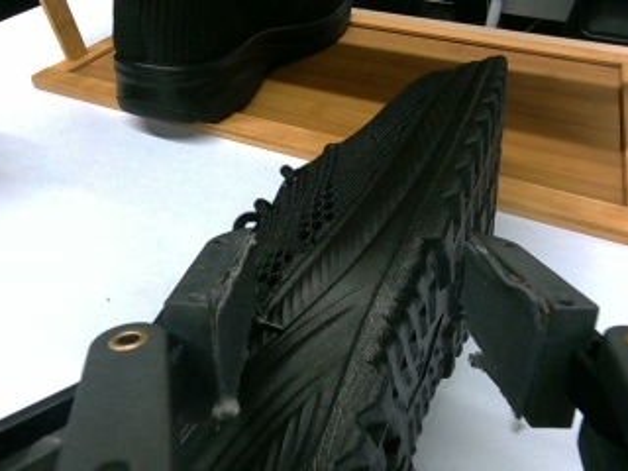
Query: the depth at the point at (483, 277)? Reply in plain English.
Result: Its depth is about 8.5 cm.
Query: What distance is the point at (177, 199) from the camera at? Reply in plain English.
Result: About 25.8 cm from the camera.
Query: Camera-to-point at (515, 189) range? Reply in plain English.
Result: 24.0 cm.
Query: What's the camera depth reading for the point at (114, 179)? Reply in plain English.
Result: About 27.3 cm from the camera.
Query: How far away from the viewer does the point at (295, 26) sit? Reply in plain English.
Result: The point at (295, 26) sits about 34.2 cm away.
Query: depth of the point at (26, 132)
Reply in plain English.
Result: That's 31.5 cm.
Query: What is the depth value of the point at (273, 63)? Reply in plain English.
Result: That's 35.2 cm.
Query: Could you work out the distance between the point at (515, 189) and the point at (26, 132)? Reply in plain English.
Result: Roughly 33.8 cm in a straight line.
